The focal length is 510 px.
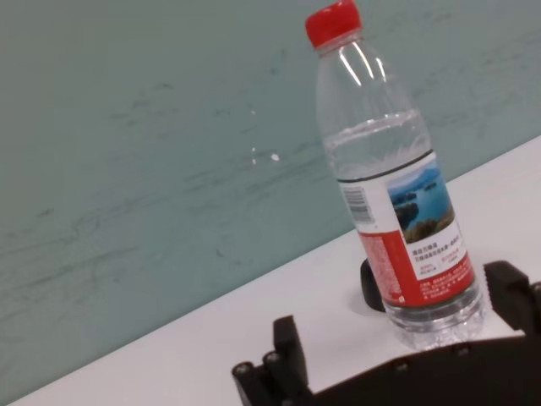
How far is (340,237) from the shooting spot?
0.636 metres

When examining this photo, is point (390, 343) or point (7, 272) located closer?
point (390, 343)

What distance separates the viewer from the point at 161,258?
1.849 feet

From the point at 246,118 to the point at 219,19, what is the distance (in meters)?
0.110

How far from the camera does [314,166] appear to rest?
622 mm

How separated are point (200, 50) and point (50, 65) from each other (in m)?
0.153

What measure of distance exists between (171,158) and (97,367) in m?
0.230

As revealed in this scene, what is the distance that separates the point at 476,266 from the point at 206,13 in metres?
0.380

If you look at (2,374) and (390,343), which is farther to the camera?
(2,374)

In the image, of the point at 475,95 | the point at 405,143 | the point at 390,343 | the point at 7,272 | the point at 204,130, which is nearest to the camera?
the point at 405,143

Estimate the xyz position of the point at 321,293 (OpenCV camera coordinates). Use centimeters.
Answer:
(4.3, 7.9, 49.2)

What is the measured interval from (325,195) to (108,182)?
0.836ft

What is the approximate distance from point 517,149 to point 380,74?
0.500 m

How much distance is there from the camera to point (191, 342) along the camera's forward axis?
0.496 metres

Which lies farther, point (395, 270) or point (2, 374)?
point (2, 374)

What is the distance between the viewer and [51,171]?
0.516m

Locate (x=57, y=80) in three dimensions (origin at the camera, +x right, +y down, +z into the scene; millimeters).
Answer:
(-219, -131, 511)

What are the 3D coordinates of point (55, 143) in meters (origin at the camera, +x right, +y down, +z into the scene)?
(-0.223, -0.069, 0.515)

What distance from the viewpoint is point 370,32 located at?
63.3 cm

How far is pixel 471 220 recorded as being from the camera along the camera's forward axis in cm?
53.4

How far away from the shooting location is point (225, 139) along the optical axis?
0.578 metres

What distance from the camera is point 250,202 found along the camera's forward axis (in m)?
0.596

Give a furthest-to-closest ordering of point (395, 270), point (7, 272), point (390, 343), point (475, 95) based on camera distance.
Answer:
point (475, 95)
point (7, 272)
point (390, 343)
point (395, 270)
